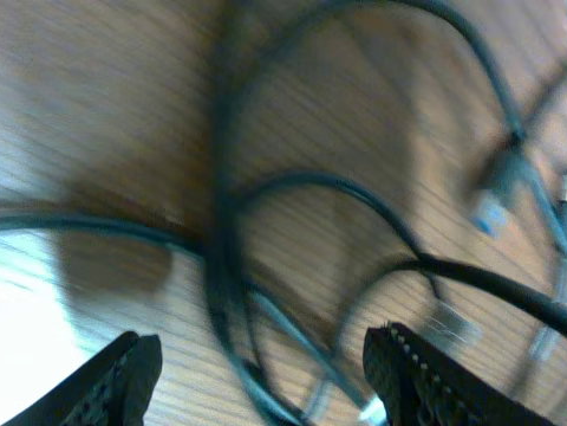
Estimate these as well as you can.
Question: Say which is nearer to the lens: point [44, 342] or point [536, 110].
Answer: point [44, 342]

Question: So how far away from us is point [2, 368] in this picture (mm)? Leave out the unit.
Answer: 97

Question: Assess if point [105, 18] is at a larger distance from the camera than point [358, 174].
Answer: No.

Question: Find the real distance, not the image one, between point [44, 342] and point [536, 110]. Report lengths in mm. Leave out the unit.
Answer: 194

